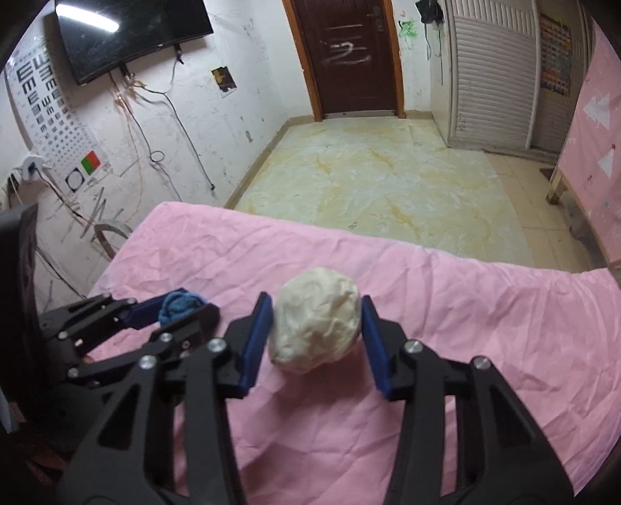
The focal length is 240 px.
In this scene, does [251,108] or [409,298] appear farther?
[251,108]

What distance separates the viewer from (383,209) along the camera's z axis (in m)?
1.232

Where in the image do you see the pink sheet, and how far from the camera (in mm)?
[484,310], 112 mm

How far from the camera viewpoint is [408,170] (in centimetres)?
140.5

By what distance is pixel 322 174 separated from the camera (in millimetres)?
1559

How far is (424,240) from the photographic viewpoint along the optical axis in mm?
1051

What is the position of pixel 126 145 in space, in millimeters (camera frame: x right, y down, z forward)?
(-789, -414, 706)

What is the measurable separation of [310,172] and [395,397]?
1.635 m

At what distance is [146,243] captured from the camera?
229mm

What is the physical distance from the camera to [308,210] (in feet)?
4.433

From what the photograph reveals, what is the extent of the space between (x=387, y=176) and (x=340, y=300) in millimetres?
1452

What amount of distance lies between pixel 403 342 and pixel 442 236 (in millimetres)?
1125

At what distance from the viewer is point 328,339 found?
0.097m

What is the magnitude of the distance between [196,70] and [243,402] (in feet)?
5.087

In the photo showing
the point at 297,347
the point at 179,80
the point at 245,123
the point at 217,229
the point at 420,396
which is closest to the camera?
the point at 420,396

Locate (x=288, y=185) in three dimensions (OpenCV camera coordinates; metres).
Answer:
(-0.176, -0.392, 1.556)

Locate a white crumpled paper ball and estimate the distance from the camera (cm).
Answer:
(315, 325), 9.6 cm

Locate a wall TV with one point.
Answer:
(128,35)

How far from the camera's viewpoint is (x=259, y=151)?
70.74 inches

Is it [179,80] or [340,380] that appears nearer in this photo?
[340,380]
